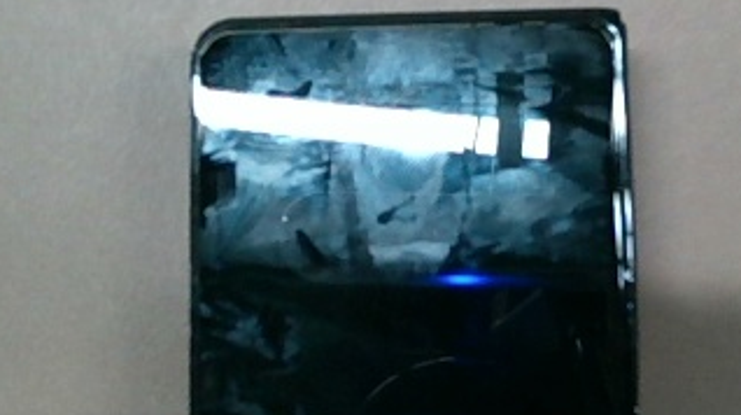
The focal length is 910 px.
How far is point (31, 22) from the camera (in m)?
0.174
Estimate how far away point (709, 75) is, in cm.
17.0
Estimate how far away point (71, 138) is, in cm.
17.3
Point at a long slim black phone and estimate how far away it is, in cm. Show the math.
Position in the image: (418, 350)
Opposite edges: (195, 358), (635, 352)
Apparent size = √((635 − 195)² + (358 − 352)²) = 440 px
Real size ≈ 6.9 cm
Depth = focal length × real size / apparent size = 910 × 6.9 / 440 = 14.3 cm
